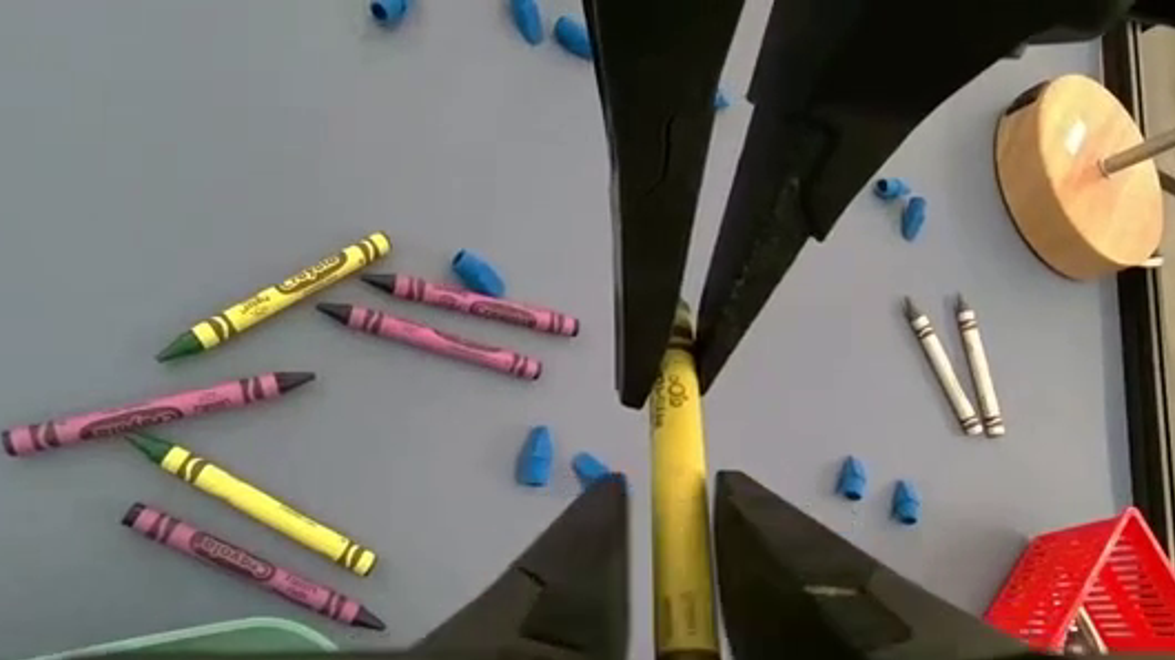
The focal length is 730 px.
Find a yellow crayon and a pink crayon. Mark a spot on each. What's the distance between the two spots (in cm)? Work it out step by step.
Yellow crayon: pixel (340, 264), depth ≈ 27.5 cm
Pink crayon: pixel (167, 530), depth ≈ 23.3 cm
Difference across the image ≈ 10.2 cm
Depth difference = 27.5 - 23.3 = 4.2 cm
Distance = sqrt(difference across the image^2 + depth difference^2) = sqrt(10.2^2 + 4.2^2) = 11.0 cm
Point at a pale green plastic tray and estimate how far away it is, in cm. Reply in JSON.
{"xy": [260, 634], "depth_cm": 22.6}
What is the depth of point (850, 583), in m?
0.071
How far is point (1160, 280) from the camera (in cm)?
52.2
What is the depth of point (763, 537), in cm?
8.4
